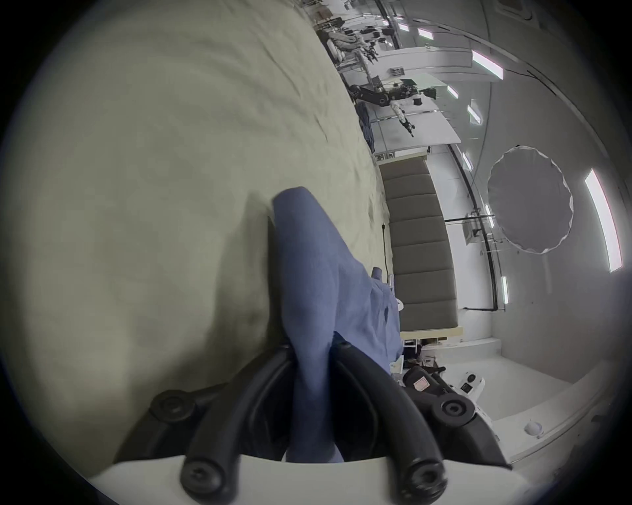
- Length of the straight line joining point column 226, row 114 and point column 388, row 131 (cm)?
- roughly 349 centimetres
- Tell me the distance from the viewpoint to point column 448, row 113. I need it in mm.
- Looks like 5239 millimetres.
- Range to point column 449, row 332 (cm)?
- 76 centimetres or so.
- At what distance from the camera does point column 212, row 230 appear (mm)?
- Approximately 72 millimetres.
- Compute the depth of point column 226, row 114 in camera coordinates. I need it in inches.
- About 3 inches.
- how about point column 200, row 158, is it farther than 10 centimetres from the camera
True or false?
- false
